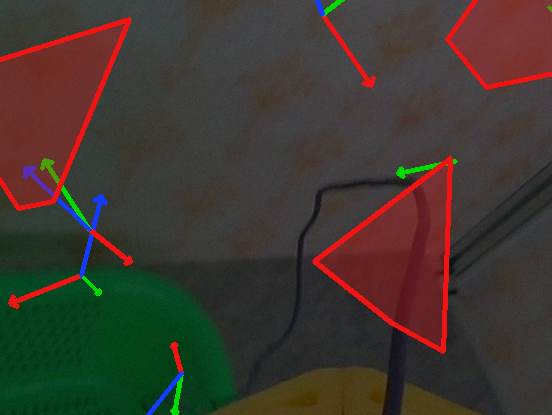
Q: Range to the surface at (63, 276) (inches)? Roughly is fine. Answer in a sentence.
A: From the viewpoint of this photo, the surface at (63, 276) is 15 in away.
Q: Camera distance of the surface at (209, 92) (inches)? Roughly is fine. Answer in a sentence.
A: From where the picture was taken, the surface at (209, 92) is about 15 in away.
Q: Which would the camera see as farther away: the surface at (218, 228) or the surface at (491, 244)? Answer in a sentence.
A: Of the surface at (218, 228) and the surface at (491, 244), the more distant from the viewpoint is the surface at (491, 244).
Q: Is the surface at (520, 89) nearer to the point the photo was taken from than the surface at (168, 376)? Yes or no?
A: no
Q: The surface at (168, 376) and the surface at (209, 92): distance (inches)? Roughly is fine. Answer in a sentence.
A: distance from the surface at (168, 376) to the surface at (209, 92) is roughly 8 in
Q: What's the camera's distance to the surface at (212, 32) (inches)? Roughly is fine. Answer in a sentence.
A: The surface at (212, 32) appears at a camera distance of 13 in.
